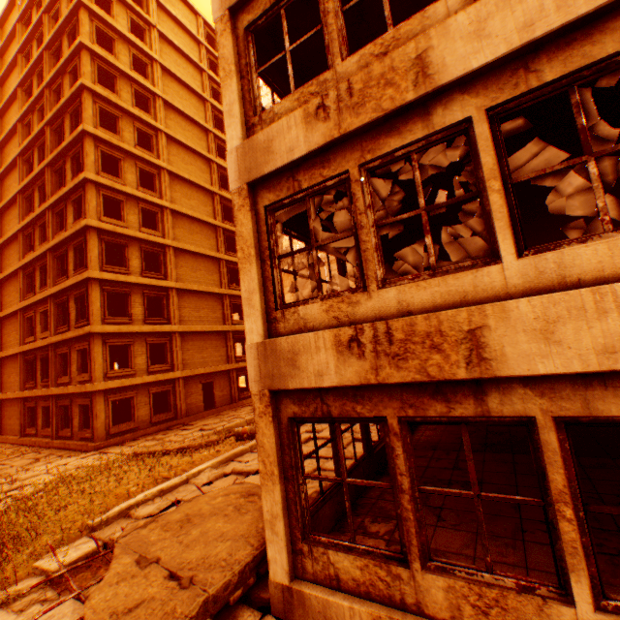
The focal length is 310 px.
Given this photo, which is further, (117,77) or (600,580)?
(117,77)

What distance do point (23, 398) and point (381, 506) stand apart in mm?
26784

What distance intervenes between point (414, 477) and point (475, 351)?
1.54 m

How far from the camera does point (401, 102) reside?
345 cm

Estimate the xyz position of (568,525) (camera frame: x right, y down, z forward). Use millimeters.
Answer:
(2209, 1844, 2652)

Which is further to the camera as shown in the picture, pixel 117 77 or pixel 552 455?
pixel 117 77

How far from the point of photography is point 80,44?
19.2m

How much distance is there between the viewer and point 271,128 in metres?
4.39

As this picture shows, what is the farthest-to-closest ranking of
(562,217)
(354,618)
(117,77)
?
(117,77) > (562,217) > (354,618)

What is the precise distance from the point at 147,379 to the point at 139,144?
1839 cm

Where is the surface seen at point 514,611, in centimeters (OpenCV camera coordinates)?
(186, 274, 281)

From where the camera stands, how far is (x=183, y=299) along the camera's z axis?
22688 mm

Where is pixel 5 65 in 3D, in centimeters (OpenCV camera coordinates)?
(-2720, -2183, 2767)

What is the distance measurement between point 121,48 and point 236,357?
24.0m

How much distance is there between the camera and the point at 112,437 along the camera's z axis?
56.3ft

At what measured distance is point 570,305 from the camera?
8.59 ft

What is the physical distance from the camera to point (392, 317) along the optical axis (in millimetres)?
3510

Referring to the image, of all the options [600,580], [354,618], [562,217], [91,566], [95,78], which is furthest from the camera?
[95,78]

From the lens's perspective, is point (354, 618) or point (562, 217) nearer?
point (354, 618)

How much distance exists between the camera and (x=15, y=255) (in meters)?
24.3

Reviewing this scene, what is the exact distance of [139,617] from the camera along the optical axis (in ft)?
11.6

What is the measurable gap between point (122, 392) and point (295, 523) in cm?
1756

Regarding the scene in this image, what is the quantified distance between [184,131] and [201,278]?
41.0 ft
